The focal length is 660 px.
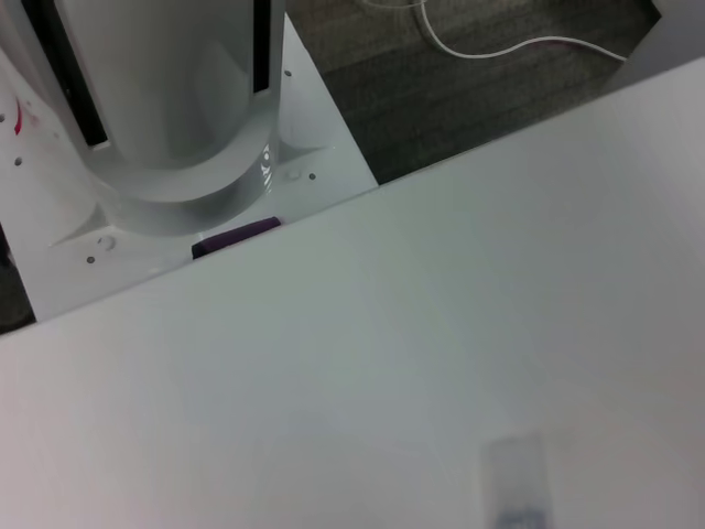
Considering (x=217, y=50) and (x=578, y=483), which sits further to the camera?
(x=217, y=50)

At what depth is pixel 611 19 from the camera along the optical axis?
1.29 metres

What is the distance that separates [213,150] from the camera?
0.64m

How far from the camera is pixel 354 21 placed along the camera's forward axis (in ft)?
3.91

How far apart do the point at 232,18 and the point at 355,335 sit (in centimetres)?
37.7

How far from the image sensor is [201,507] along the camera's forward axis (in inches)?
7.12

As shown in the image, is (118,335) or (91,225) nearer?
(118,335)

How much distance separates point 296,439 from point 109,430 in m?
0.05

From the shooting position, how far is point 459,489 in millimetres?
192

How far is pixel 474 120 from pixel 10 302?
781 millimetres

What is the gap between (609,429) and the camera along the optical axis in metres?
0.20

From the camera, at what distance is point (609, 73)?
1233 millimetres

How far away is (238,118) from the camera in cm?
62.8

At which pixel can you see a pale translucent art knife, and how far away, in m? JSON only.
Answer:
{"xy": [517, 481], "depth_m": 0.195}

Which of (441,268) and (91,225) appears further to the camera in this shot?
(91,225)

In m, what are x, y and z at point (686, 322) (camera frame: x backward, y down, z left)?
(-0.220, 0.018, -0.106)

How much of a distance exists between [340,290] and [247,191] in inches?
21.01

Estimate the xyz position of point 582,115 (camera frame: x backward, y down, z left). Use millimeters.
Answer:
(-240, -54, -79)
